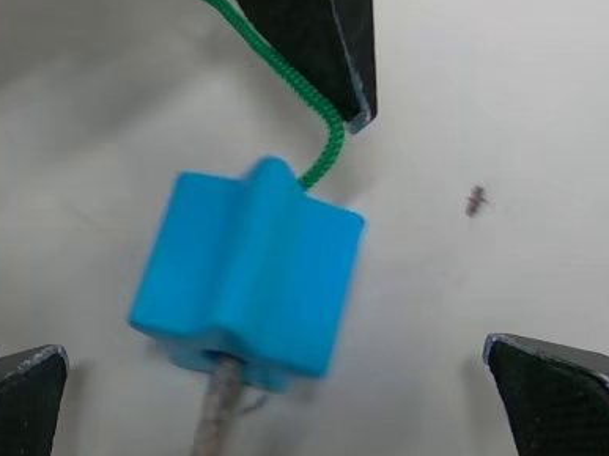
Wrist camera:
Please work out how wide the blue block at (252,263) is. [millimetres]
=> 31 millimetres, roughly.
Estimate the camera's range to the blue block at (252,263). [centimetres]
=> Close to 9.1 centimetres.
